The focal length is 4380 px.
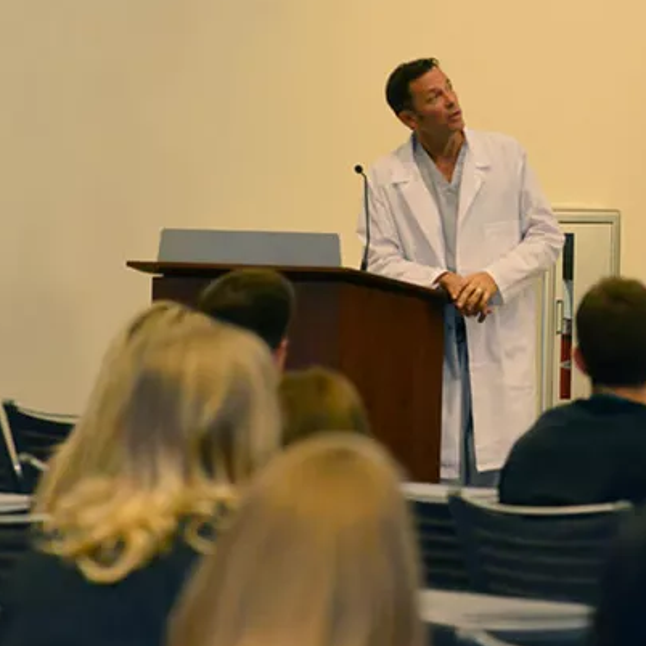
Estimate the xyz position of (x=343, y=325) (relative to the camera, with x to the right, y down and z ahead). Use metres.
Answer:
(0.05, 0.01, 11.74)

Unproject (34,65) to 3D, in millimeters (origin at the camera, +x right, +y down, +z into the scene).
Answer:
(-1041, -931, 15836)

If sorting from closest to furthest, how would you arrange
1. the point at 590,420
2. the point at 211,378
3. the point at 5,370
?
1. the point at 211,378
2. the point at 590,420
3. the point at 5,370

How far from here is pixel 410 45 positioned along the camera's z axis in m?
19.2

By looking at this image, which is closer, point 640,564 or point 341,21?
point 640,564

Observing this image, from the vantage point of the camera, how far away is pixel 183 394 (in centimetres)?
558

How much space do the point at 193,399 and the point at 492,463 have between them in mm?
8082

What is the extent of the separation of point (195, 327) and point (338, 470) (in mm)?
1941

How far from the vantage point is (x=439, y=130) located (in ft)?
44.4

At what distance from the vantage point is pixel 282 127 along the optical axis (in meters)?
18.6

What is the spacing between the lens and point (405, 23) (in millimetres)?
19210

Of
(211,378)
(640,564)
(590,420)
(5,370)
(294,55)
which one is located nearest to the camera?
(640,564)

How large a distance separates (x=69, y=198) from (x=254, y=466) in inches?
420

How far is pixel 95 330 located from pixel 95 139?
2.50 ft

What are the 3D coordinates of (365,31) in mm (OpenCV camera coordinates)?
(186, -1271, 19089)

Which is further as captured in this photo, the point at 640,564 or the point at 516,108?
the point at 516,108

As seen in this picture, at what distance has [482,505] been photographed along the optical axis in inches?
320

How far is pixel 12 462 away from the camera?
11538mm

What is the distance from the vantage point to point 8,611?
5517 millimetres

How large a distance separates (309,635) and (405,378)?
8.74m

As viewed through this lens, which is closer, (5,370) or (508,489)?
(508,489)

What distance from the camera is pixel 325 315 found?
11778 mm

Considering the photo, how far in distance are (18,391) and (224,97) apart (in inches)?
98.4
